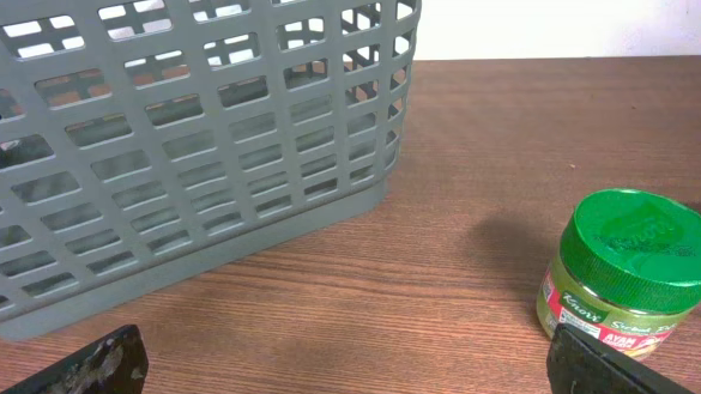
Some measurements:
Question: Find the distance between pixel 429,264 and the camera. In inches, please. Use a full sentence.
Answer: Pixel 429,264 is at a depth of 11.6 in.

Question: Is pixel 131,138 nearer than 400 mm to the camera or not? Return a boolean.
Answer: True

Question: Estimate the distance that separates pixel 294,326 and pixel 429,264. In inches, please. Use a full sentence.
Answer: Taking depth into account, pixel 294,326 and pixel 429,264 are 4.3 in apart.

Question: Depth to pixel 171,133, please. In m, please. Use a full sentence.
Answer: Pixel 171,133 lies at roughly 0.205 m from the camera.

